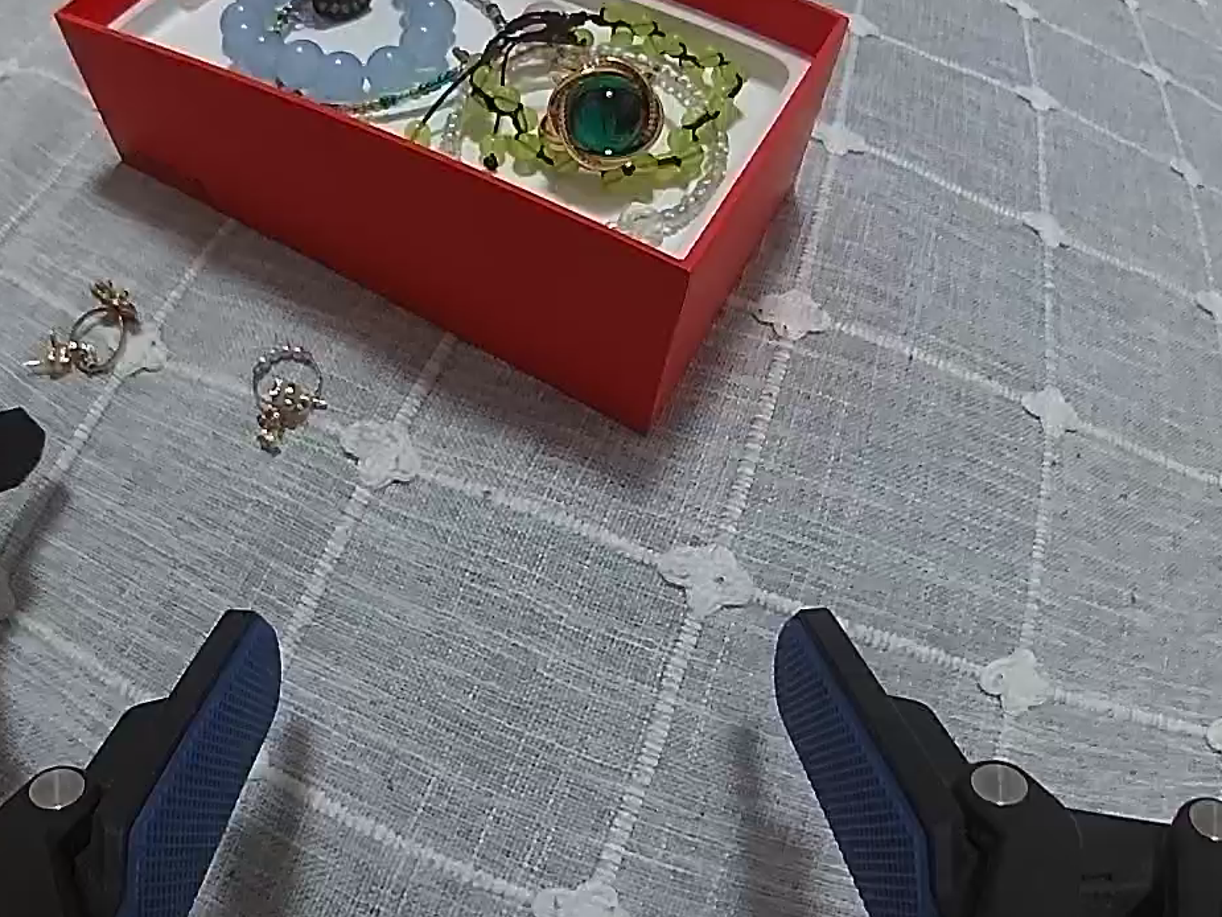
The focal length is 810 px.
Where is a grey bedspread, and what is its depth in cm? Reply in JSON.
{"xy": [1134, 371], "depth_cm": 17.9}
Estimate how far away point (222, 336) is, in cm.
18.4
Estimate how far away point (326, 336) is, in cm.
18.4
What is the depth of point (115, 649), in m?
0.145
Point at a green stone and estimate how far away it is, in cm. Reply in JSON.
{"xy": [605, 110], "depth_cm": 15.2}
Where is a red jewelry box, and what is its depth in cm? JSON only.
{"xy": [296, 169], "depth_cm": 16.5}
